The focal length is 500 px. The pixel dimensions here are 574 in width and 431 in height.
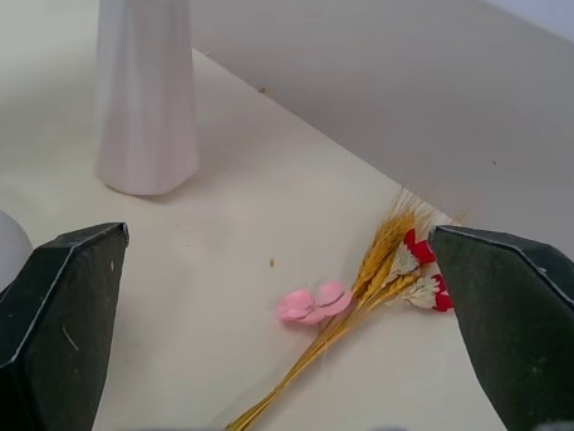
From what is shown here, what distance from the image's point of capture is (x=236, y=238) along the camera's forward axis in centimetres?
31.9

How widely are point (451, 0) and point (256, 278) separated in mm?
526

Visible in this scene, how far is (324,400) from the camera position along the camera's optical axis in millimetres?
260

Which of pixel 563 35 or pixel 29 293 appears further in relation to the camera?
pixel 563 35

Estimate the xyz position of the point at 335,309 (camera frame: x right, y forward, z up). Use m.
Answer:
(0.026, 0.280, -0.051)

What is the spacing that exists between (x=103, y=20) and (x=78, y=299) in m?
0.225

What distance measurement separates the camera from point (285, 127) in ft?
1.333

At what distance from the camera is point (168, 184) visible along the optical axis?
0.326 m

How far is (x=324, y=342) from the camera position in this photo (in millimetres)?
280

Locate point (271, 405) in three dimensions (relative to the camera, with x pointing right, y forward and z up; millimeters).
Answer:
(-8, 253, -94)

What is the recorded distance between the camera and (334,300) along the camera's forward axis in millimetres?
286

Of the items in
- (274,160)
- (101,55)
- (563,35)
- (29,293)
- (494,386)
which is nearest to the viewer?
(29,293)

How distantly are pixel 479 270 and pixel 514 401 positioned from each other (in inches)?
0.83

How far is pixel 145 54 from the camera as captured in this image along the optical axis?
261 mm

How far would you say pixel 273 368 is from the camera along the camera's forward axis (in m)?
0.266

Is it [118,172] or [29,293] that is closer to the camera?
[29,293]

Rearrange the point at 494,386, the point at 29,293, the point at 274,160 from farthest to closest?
the point at 274,160 → the point at 494,386 → the point at 29,293

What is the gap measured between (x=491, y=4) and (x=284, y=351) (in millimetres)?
594

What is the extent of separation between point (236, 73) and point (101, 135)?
177mm

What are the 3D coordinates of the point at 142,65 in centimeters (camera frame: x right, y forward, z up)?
(-8.0, 26.5, 8.3)

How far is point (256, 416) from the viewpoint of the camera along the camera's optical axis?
24.8 cm

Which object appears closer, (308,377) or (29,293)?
(29,293)

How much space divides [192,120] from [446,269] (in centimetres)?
24.0
